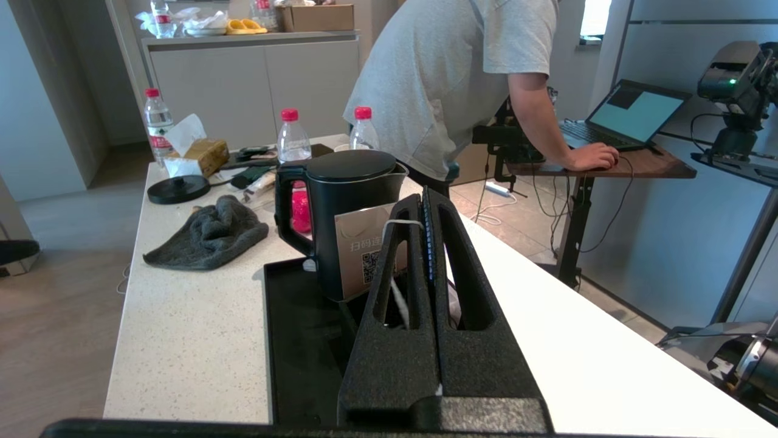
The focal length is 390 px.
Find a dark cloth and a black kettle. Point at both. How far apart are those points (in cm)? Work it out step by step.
Dark cloth: pixel (222, 230), depth ≈ 72.8 cm
Black kettle: pixel (352, 178), depth ≈ 47.6 cm
Offset across the image ≈ 27.5 cm
Depth offset = 72.8 - 47.6 = 25.2 cm
Straight-line distance = √(offset across the image² + depth offset²) = √(27.5² + 25.2²) = 37.3 cm
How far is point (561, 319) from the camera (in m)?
0.513
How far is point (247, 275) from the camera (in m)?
0.636
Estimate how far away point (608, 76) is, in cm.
154.6
